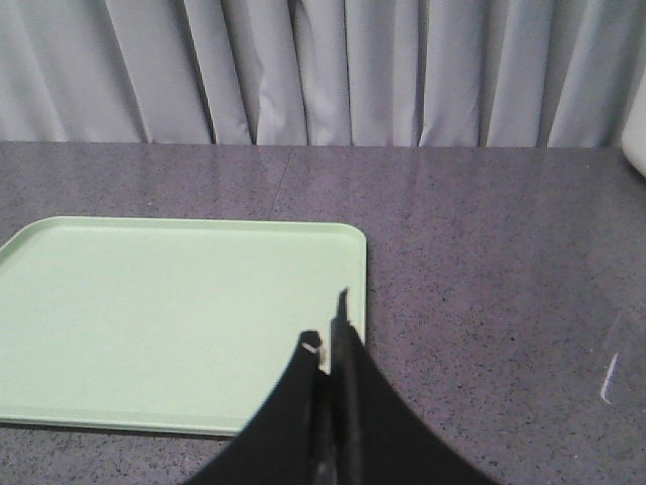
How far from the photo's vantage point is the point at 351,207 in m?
0.60

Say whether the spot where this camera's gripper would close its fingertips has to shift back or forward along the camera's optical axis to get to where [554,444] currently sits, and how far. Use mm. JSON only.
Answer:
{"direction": "forward", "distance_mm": 212}

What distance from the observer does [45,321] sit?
43.7 centimetres

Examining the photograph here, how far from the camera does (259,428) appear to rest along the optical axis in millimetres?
75

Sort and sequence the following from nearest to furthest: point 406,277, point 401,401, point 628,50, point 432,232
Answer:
point 401,401 → point 406,277 → point 432,232 → point 628,50

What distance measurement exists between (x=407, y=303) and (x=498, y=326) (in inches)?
3.07

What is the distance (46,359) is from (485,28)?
0.63m

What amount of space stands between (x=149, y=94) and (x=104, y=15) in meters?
0.12

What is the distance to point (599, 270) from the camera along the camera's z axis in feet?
1.59

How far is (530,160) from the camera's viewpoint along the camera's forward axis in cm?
69.9

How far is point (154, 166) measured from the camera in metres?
0.72

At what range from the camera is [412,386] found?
1.219 feet

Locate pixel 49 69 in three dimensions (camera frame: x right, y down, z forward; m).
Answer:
(-0.410, -0.245, 0.763)

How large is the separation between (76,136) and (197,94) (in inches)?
8.82

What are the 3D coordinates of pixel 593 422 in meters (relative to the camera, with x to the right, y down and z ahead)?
(0.186, 0.131, 0.341)

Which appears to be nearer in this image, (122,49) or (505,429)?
(505,429)

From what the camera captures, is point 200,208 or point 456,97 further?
point 456,97

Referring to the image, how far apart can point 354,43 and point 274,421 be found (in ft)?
2.21

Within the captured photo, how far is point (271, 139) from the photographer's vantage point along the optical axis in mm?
788

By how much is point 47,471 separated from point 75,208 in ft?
1.21

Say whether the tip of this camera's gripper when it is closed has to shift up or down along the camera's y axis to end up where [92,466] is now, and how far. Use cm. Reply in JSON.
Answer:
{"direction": "down", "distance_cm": 12.1}

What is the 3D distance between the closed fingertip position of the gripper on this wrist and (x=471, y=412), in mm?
274

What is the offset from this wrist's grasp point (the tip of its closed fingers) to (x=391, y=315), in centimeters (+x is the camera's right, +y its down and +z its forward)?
(6.0, 4.3, 32.0)

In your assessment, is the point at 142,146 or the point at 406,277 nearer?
the point at 406,277

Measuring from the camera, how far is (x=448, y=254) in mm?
513

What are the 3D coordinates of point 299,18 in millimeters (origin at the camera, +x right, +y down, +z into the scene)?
(-29, -297, 702)

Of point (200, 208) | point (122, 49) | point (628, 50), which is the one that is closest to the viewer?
point (200, 208)
